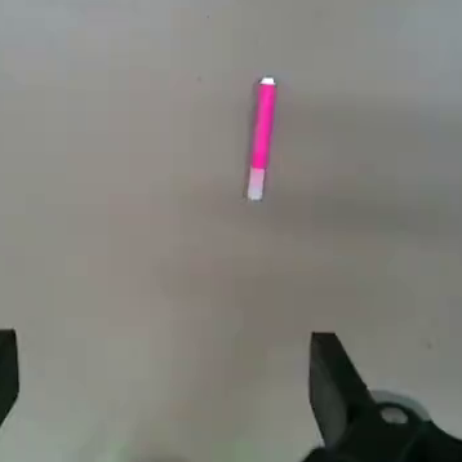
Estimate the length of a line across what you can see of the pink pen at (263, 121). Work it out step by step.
Actual size ≈ 13.4 cm
Edges: (254, 201), (268, 77)
Apparent size = √((268 − 254)² + (201 − 77)²) = 125 px
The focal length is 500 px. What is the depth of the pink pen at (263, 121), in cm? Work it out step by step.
Depth = focal length × actual size ÷ apparent size = 500 × 13.4 ÷ 125 = 53.6 cm
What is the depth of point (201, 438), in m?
0.652
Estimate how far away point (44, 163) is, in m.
0.561
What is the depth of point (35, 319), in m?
0.613
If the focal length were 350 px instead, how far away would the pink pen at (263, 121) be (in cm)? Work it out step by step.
Depth = focal length × actual size ÷ apparent size = 350 × 13.4 ÷ 125 = 37.5 cm
